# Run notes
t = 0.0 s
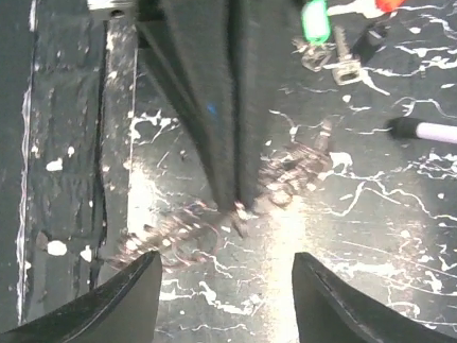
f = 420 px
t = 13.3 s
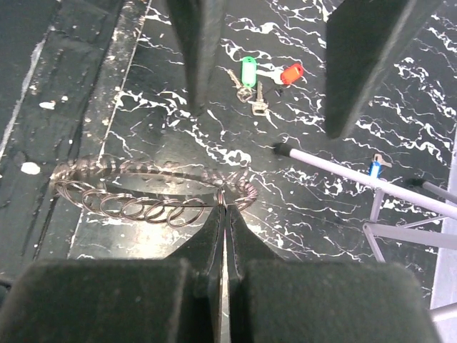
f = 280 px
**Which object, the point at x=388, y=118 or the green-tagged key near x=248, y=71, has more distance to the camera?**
The point at x=388, y=118.

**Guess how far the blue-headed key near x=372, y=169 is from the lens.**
20.8 inches.

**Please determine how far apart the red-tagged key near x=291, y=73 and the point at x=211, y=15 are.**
15.5 inches.

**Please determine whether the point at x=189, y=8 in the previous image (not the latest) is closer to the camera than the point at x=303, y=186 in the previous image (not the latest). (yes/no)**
Yes.

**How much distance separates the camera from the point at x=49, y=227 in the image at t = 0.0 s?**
15.0 inches.

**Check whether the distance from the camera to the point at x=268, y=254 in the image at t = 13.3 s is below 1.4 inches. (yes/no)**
No.

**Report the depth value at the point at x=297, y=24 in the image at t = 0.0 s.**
5.2 inches.

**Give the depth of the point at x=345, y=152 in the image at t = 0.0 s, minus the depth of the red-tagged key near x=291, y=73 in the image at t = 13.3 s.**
-2.8 inches.

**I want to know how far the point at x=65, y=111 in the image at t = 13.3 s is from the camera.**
13.2 inches.

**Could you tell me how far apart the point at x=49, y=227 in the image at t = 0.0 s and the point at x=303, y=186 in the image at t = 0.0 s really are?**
9.4 inches.

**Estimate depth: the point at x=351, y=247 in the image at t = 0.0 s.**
14.9 inches.

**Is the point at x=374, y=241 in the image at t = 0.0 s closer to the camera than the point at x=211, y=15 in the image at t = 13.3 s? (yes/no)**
No.

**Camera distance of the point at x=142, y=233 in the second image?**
14.3 inches.

